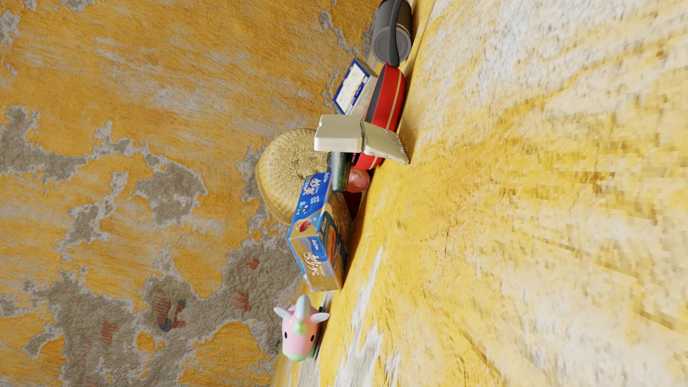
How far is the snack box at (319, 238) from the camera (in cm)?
102.1
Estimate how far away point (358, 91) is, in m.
1.333
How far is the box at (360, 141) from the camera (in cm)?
74.7
